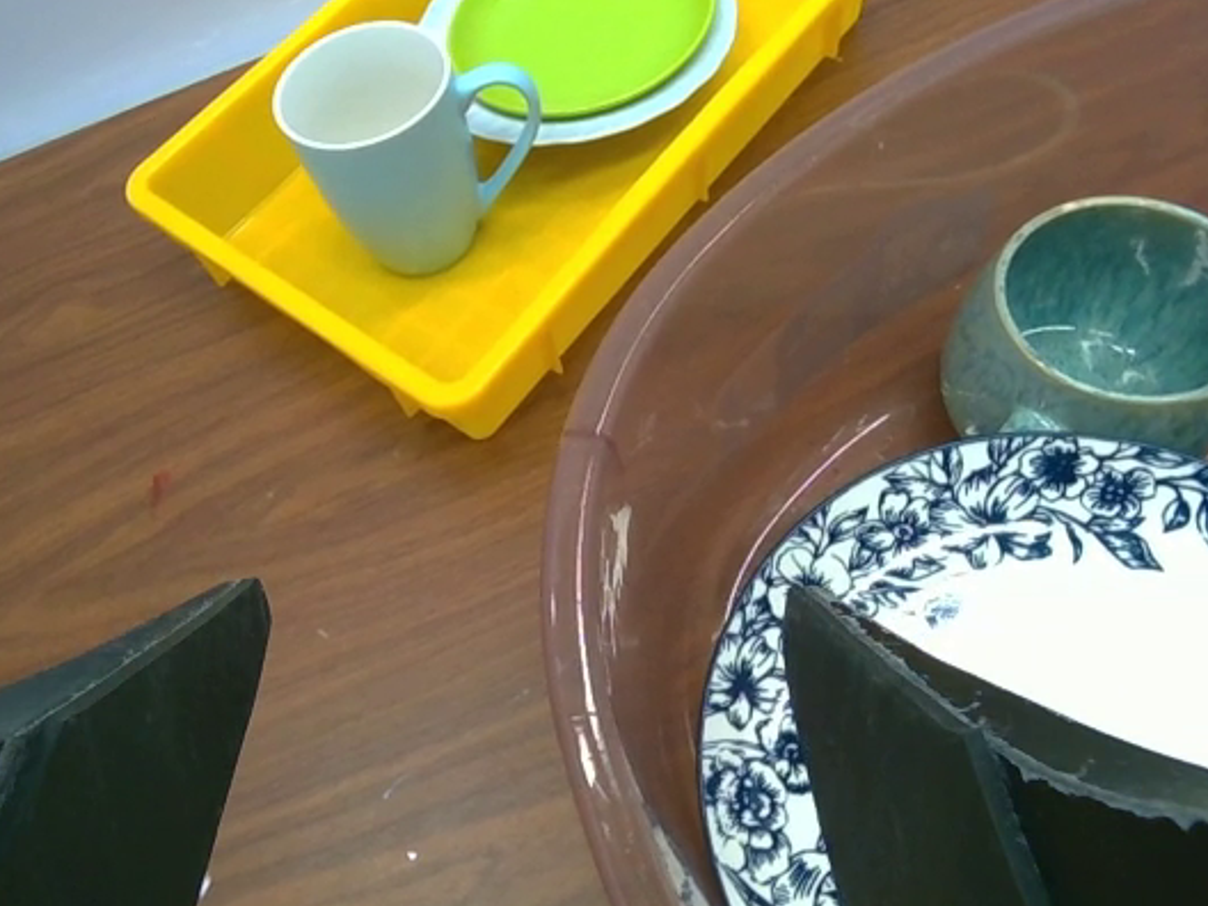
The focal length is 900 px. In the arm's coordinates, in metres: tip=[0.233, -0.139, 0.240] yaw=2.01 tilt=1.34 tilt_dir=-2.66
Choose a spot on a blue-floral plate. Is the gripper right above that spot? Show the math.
Blue-floral plate: pixel (1101, 577)
Where the gripper would land: (587, 708)
Error right in the image ~ 0.157 m
Error up in the image ~ 0.053 m
Image right, in the arm's axes = (cos(yaw), sin(yaw)) = (cos(2.01), sin(2.01)) = (-0.425, 0.905)
Image up, in the arm's axes = (-sin(yaw), cos(yaw)) = (-0.905, -0.425)
Move = error right * image right + error up * image up = 0.157 * (-0.425, 0.905) + 0.053 * (-0.905, -0.425) = (-0.115, 0.120) m
Goal = tip + move = (0.233, -0.139) + (-0.115, 0.120) = (0.118, -0.019) m
Length of the move = sqrt((-0.115)**2 + 0.120**2) = 0.166 m
Lined up (within 0.02 m)? 0.166 >= 0.02, so no
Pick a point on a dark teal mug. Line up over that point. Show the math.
Dark teal mug: pixel (1122, 314)
Where the gripper would land: (587, 708)
Error right in the image ~ 0.211 m
Error up in the image ~ 0.181 m
Image right, in the arm's axes = (cos(yaw), sin(yaw)) = (cos(2.01), sin(2.01)) = (-0.425, 0.905)
Image up, in the arm's axes = (-sin(yaw), cos(yaw)) = (-0.905, -0.425)
Move = error right * image right + error up * image up = 0.211 * (-0.425, 0.905) + 0.181 * (-0.905, -0.425) = (-0.253, 0.114) m
Goal = tip + move = (0.233, -0.139) + (-0.253, 0.114) = (-0.020, -0.025) m
Length of the move = sqrt((-0.253)**2 + 0.114**2) = 0.277 m
Lined up to begin with (within 0.02 m)? 0.277 >= 0.02, so no
